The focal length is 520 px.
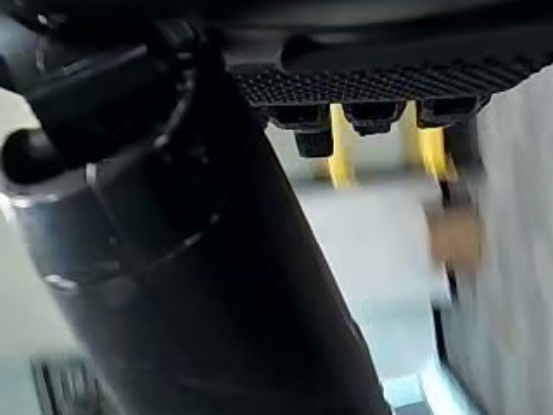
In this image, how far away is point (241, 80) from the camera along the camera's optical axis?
0.076 m

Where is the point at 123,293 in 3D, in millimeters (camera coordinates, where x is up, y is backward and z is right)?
(-10, -62, -18)

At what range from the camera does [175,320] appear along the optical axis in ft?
0.211

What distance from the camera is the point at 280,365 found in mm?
70

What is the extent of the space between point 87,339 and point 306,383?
3.0 centimetres

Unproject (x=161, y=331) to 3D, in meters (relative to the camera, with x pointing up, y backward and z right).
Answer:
(-0.015, -0.064, -0.014)

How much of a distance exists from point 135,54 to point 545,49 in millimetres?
52

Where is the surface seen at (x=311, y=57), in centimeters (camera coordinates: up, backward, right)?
(2.0, -6.9, 0.5)

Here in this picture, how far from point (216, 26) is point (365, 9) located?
17 millimetres

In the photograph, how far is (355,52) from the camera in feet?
0.222

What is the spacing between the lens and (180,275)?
0.063 meters

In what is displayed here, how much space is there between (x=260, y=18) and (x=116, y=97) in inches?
0.71

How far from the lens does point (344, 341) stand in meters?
0.080

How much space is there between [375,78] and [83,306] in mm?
53

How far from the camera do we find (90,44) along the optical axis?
57 millimetres

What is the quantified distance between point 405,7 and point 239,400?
0.176ft

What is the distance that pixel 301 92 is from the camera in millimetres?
85

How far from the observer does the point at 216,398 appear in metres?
0.069
